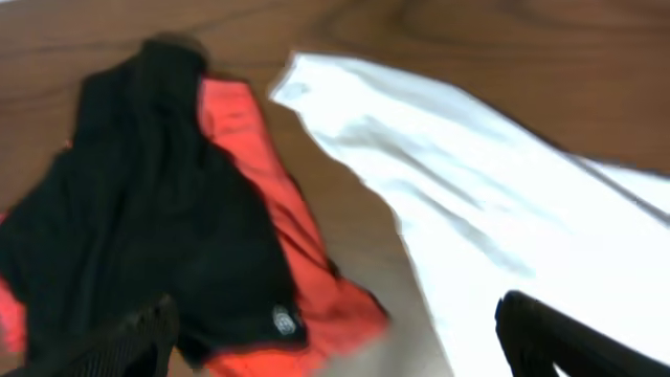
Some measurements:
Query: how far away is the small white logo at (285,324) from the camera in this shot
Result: I'd say 35.5 cm.
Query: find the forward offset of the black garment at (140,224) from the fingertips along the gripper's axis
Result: I'd say 26.4 cm.
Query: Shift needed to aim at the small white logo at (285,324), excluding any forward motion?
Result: Move the gripper 5.4 cm to the left and 21.1 cm down.
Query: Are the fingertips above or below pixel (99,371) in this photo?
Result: In the photo, the fingertips are above pixel (99,371).
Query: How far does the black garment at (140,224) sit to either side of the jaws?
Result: 22.9 cm to the left, approximately.
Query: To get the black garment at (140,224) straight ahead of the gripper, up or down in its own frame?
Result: To aim directly at the black garment at (140,224), the end effector must shift, in its own frame, down.
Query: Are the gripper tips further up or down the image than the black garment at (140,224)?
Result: In the image, the gripper tips appear further down.
